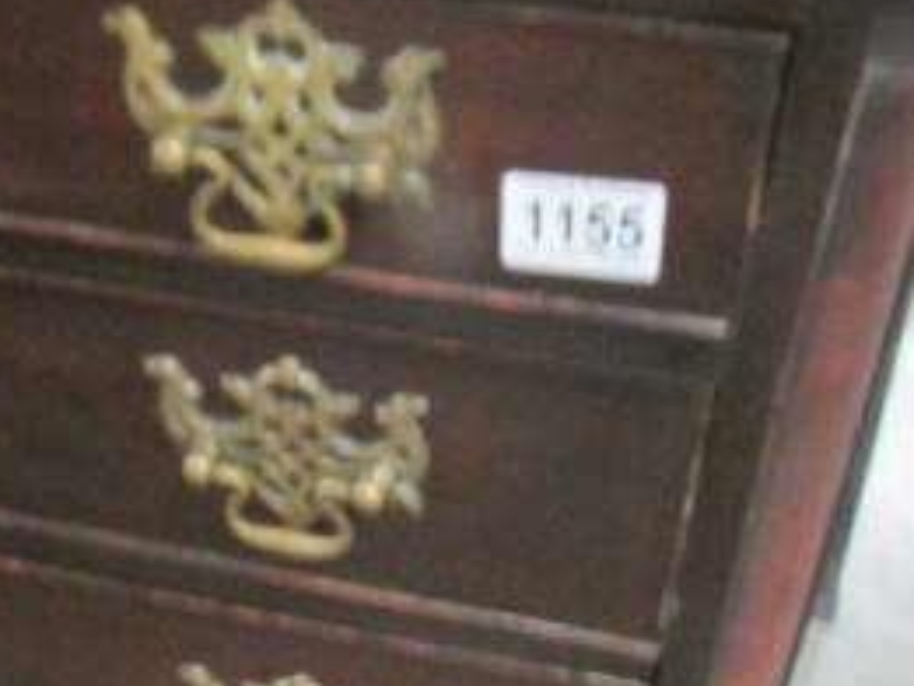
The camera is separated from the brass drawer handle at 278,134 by 58 centimeters.
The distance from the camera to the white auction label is 58 centimeters.
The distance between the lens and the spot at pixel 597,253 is 58 centimeters.
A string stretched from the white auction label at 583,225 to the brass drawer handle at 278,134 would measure 8 centimeters.
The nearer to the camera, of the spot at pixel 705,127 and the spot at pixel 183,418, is the spot at pixel 705,127.
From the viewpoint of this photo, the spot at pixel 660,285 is 59 centimeters away.
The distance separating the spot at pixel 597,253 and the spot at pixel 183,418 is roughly 14 centimeters.
